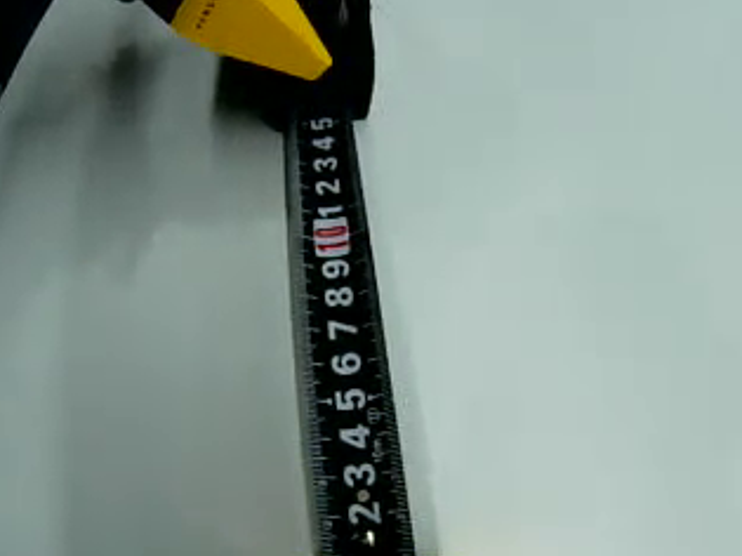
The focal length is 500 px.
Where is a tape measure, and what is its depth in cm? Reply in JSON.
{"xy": [366, 554], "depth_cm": 10.7}
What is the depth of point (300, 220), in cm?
14.3
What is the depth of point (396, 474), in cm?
11.6
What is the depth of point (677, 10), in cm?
20.9
